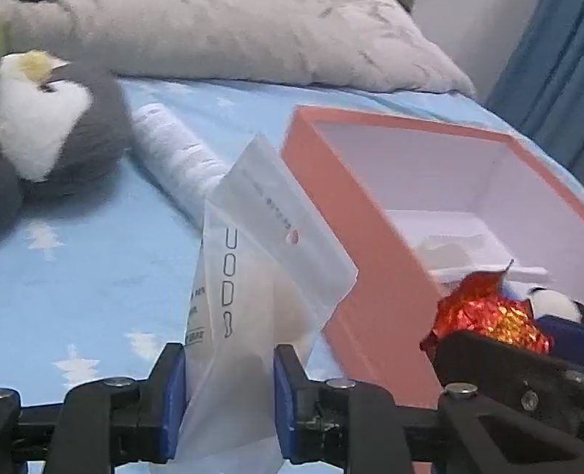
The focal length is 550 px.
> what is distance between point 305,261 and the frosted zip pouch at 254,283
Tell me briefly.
Just about 2.7 cm.
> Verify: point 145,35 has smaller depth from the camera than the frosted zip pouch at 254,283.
No
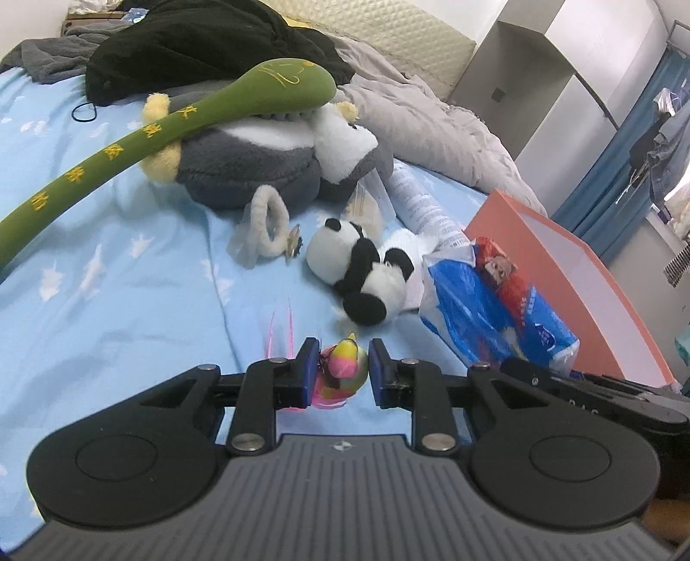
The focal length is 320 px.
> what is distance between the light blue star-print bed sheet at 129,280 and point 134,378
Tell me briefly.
Just about 8.1 cm.
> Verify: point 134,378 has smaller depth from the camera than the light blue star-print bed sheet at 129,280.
Yes
